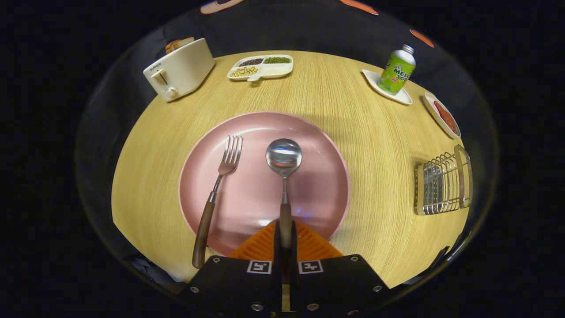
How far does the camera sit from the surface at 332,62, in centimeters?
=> 32.3 centimeters
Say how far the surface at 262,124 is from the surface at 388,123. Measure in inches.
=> 9.4 inches
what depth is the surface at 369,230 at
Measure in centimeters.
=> 15.2 centimeters
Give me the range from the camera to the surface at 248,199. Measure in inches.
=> 6.7 inches
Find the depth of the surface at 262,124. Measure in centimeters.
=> 20.6 centimeters
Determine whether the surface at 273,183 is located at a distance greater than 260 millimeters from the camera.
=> no
